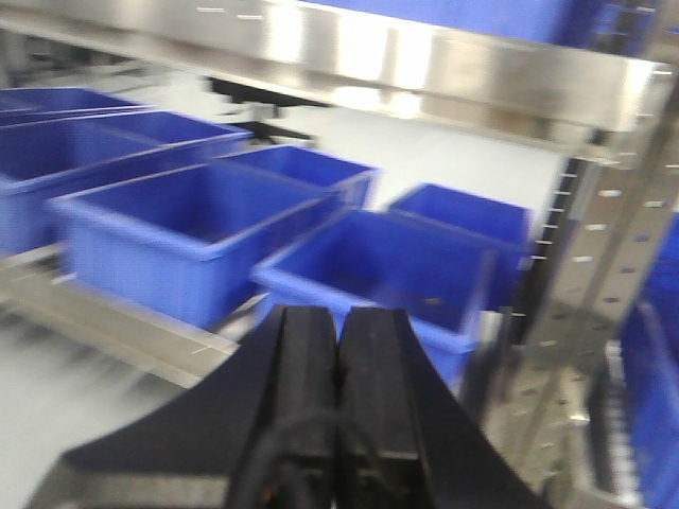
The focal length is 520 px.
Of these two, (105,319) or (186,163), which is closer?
(105,319)

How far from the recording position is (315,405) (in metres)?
0.09

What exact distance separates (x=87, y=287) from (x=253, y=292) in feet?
1.03

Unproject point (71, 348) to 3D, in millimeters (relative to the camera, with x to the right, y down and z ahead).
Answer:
(-670, 315, 1378)

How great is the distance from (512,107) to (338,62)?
206 millimetres

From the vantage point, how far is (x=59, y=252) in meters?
1.12

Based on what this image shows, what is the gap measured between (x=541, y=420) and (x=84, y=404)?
0.98 m

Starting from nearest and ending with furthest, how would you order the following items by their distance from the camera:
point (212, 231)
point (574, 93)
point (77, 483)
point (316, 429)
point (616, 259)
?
point (77, 483)
point (316, 429)
point (574, 93)
point (616, 259)
point (212, 231)

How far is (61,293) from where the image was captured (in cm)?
102.2

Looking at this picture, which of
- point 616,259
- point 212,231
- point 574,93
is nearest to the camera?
point 574,93

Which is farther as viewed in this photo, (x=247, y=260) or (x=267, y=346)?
(x=247, y=260)

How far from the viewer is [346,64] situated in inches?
24.81

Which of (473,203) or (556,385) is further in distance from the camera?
(473,203)

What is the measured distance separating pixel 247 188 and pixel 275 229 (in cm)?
28.8

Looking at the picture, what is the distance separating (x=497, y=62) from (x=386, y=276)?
751mm

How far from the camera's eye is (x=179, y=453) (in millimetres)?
65

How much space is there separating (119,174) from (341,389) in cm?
126.3

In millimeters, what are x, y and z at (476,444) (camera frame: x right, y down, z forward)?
(21, 31, 76)

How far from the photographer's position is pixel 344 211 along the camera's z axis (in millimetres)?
1204

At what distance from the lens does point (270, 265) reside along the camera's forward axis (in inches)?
34.50

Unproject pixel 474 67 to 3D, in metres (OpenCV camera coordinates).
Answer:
(0.154, -0.169, 0.554)

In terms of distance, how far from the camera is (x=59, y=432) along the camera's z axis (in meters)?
1.13

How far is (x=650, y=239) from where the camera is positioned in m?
0.69
